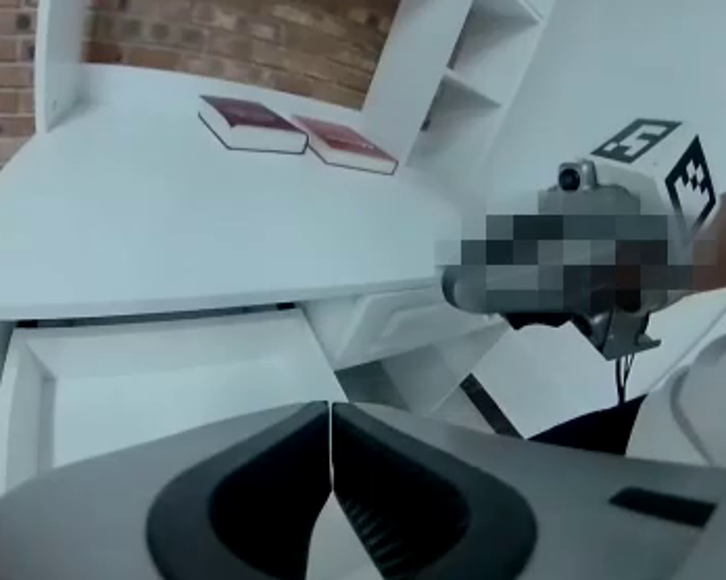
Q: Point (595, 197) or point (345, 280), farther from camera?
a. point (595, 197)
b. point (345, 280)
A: b.
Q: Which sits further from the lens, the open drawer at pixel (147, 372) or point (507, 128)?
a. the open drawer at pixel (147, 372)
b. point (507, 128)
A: b.
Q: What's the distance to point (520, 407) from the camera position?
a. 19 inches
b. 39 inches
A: b.
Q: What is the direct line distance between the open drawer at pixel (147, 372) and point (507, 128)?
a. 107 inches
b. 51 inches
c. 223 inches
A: b.
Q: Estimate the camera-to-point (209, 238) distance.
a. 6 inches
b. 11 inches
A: b.
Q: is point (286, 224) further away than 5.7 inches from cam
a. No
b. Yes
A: b.
